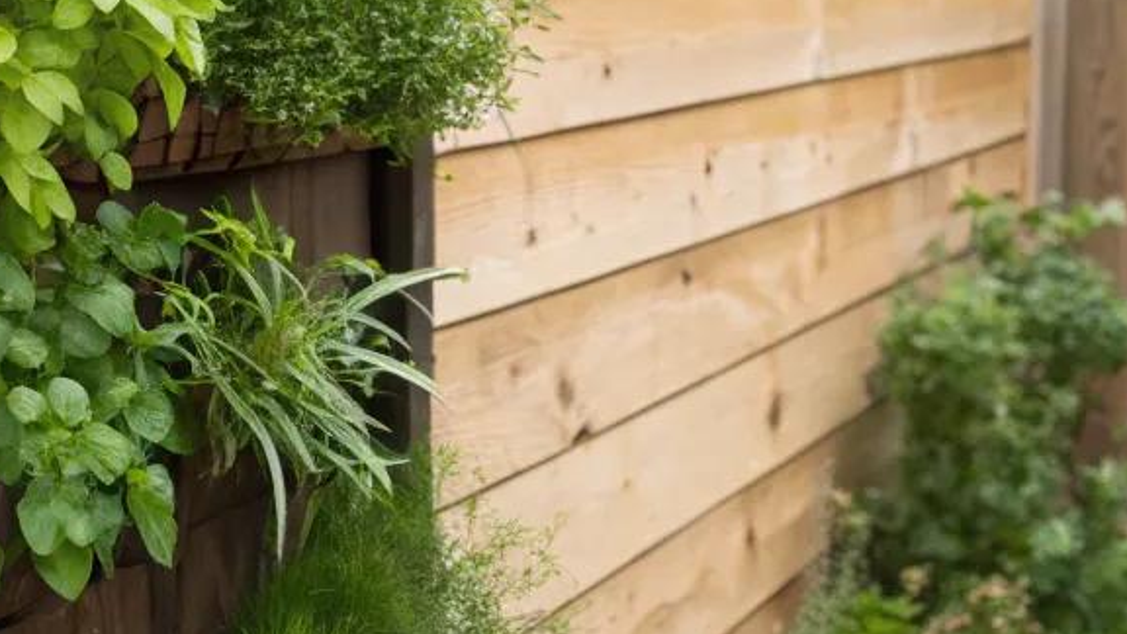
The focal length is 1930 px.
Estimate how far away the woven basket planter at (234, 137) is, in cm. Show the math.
Endpoints: (128, 160), (365, 141)
Real span ~ 18.8 cm
Apparent span = sqrt((365 - 128)**2 + (160 - 141)**2) = 238 px
Distance from the camera = focal length * real span / apparent span = 1930 * 18.8 / 238 = 152.5 cm
